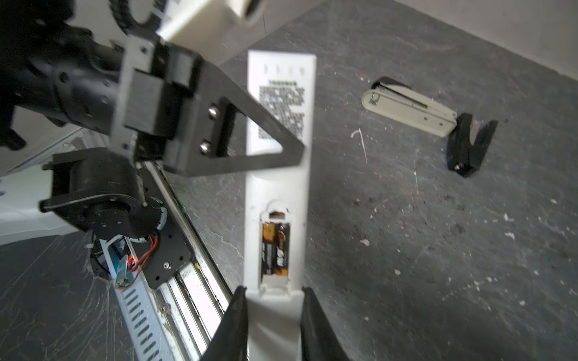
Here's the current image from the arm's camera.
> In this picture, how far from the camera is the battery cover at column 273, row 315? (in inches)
Approx. 3.5 in
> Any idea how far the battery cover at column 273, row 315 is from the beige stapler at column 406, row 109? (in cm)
Approx. 40.3 cm
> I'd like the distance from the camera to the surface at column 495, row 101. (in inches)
Approx. 14.9 in
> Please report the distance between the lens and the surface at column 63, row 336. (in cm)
Approx. 28.3 cm
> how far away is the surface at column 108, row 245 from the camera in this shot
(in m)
Approx. 0.339 m
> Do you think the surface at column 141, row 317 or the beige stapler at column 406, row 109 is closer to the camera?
The surface at column 141, row 317
